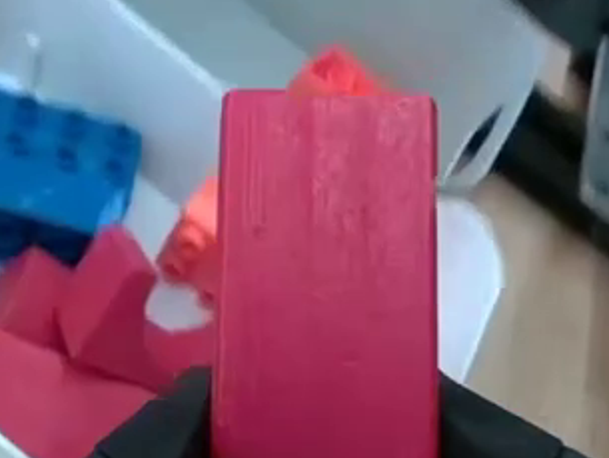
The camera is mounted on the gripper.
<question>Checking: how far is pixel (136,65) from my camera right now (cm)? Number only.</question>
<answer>21.8</answer>
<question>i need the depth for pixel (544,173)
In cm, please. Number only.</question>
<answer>36.4</answer>
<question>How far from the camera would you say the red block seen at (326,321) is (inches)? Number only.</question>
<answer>3.2</answer>
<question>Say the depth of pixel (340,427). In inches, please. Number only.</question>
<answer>3.1</answer>
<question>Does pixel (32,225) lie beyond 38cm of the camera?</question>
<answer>no</answer>
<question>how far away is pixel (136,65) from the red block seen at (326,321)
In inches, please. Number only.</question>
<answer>6.4</answer>
